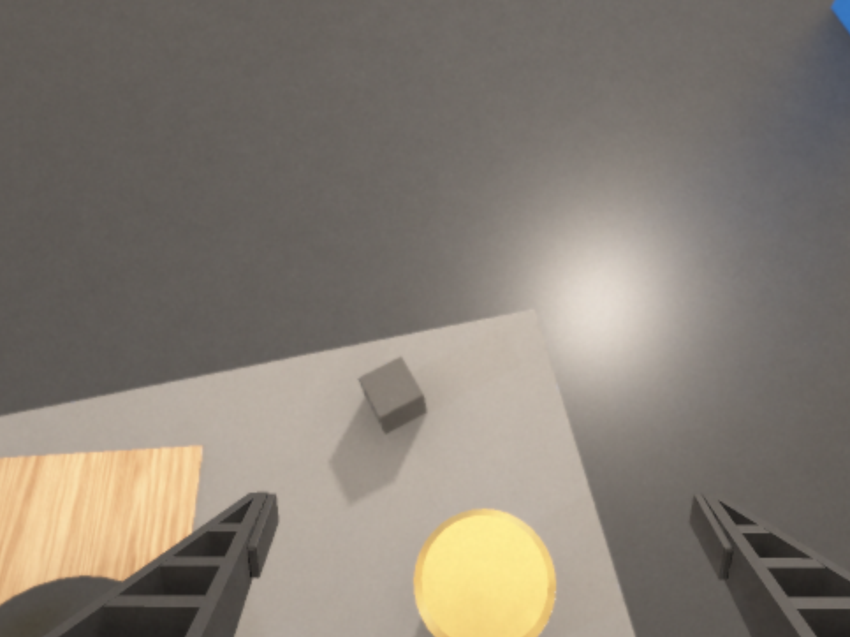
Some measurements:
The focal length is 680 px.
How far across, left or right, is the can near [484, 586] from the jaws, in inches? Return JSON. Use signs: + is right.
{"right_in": 0.4}

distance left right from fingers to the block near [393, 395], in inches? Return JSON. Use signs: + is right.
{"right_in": -1.7}

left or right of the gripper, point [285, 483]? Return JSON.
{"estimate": "left"}

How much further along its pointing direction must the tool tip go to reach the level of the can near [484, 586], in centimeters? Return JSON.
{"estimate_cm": 11.8}

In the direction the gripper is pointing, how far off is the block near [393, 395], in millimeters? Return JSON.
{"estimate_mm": 277}

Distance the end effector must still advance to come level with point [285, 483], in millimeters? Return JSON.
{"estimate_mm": 264}

